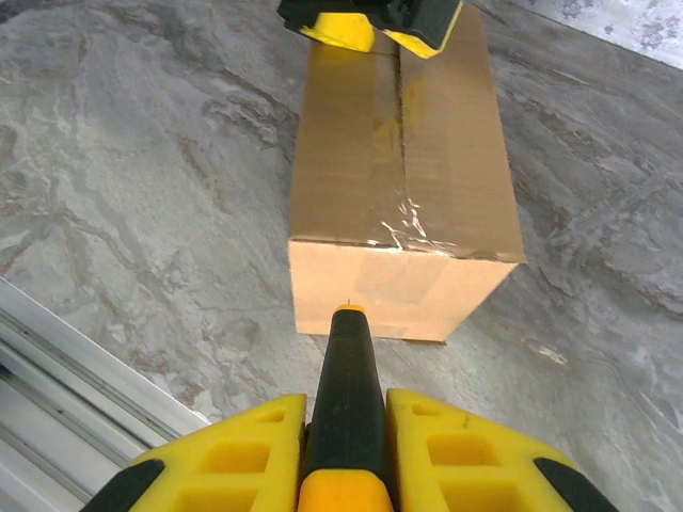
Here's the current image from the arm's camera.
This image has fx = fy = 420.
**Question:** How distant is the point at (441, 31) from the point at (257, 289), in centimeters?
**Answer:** 25.5 cm.

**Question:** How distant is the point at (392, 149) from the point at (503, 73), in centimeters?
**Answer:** 39.9 cm.

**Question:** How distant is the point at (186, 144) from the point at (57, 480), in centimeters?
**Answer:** 32.9 cm.

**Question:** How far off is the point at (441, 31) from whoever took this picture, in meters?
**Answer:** 0.244 m.

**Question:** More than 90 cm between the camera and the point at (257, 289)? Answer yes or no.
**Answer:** No.

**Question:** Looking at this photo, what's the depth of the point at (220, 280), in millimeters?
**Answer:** 386 mm.

